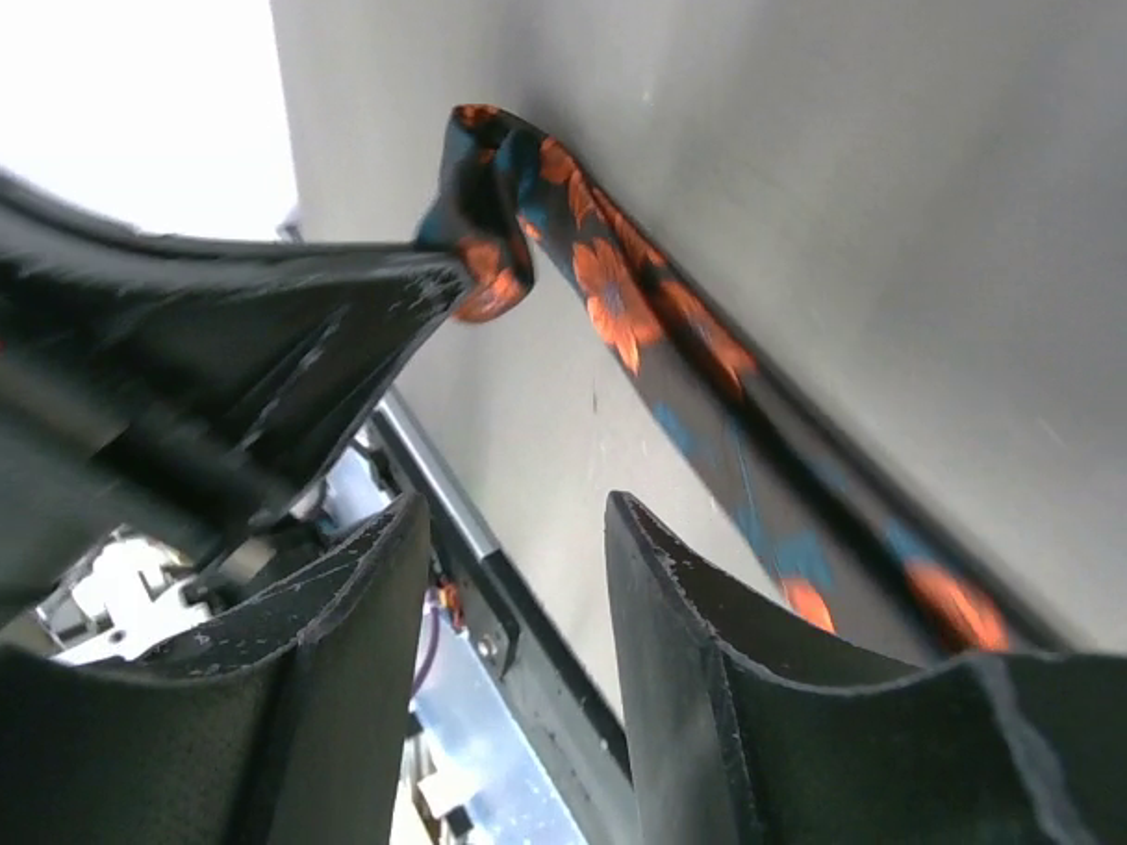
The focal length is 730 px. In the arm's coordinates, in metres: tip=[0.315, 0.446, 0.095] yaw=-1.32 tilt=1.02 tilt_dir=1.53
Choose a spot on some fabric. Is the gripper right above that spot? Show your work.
Fabric: at (861, 562)
Where the gripper would land: (753, 401)
Offset right in the image ≈ 0.039 m
Offset up in the image ≈ -0.019 m
Image right, in the arm's axes = (cos(yaw), sin(yaw)) = (cos(-1.32), sin(-1.32)) = (0.248, -0.969)
Image up, in the arm's axes = (-sin(yaw), cos(yaw)) = (0.969, 0.248)
Move = offset right × image right + offset up × image up = 0.039 × (0.248, -0.969) + (-0.019) × (0.969, 0.248) = (-0.009, -0.043) m
New position = tip + move = (0.315, 0.446) + (-0.009, -0.043) = (0.306, 0.403) m
Length of the move = √((-0.009)² + (-0.043)²) = 0.044 m
Lined up (within 0.02 m)? 0.044 ≥ 0.02, so no
